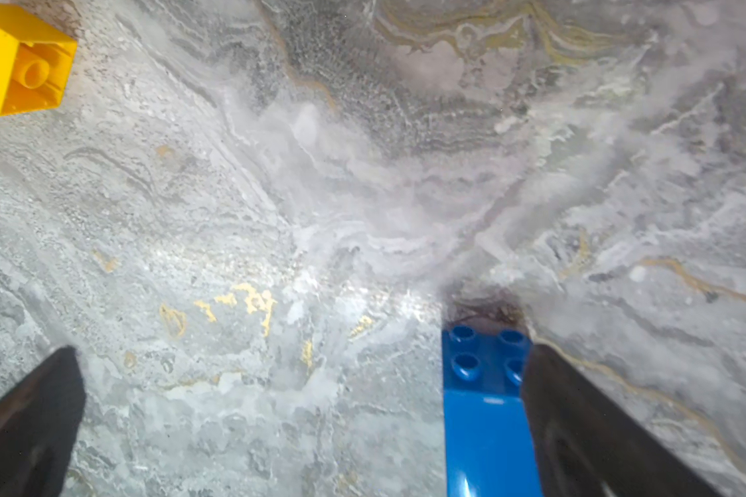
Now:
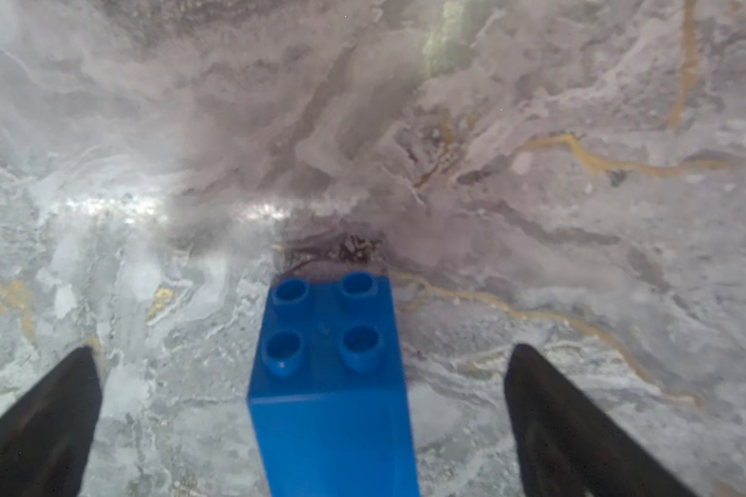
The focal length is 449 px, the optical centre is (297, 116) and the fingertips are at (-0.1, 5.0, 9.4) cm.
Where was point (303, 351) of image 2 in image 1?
[479, 368]
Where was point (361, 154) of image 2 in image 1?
[520, 248]
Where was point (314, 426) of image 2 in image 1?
[485, 419]
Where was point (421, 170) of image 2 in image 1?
[563, 266]
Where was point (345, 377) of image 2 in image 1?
[508, 388]
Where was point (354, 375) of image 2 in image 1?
[514, 388]
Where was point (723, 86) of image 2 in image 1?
out of view
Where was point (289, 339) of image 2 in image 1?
[470, 359]
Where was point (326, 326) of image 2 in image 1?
[490, 358]
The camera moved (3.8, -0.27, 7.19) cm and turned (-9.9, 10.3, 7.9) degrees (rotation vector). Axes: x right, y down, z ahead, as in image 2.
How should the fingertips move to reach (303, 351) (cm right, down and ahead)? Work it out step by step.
Match in image 1: (479, 368)
Lens distortion: small
With the camera's turn undone = (479, 368) rotated by (9.9, -10.3, -7.9) degrees = (405, 245)
Parallax in y = 245 - 351 = -106 px
Pixels from centre = 245 - 116 = 129 px
Depth = (focal length · move down - pixels from centre · move ahead) / parallax = (449 · (-0.27) - 129 · 7.19) / (-106) = (-121.23 - 927.51) / (-106) = -1048.74 / (-106) = 9.9 cm
Right of the camera ≈ 0.1 cm
Down from the camera ≈ 4.9 cm
From the fingertips = (right, down, depth) - fingertips = (0.1, 4.9, 9.9) - (-0.1, 5.0, 9.4) = (0.2, -0.1, 0.5) cm
Between the fingers? yes
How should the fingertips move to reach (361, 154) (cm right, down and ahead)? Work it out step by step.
Match in image 1: (520, 248)
Lens distortion: small
With the camera's turn undone = (520, 248) rotated by (9.9, -10.3, -7.9) degrees = (431, 138)
Parallax in x = 431 - 361 = 70 px
Pixels from centre = 431 - 297 = 134 px
Depth = (focal length · move right - pixels from centre · move ahead) / parallax = (449 · 3.8 - 134 · 7.19) / 70 = (1706.2 - 963.46) / 70 = 742.74 / 70 = 10.6 cm
Right of the camera = (x - centre x) · depth / focal length = (361 - 297) · 10.6 / 449 = 1.5 cm
Down from the camera = (y - centre y) · depth / focal length = (154 - 116) · 10.6 / 449 = 0.9 cm
From the fingertips = (right, down, depth) - fingertips = (1.5, 0.9, 10.6) - (-0.1, 5.0, 9.4) = (1.6, -4.1, 1.2) cm
Between the fingers? no
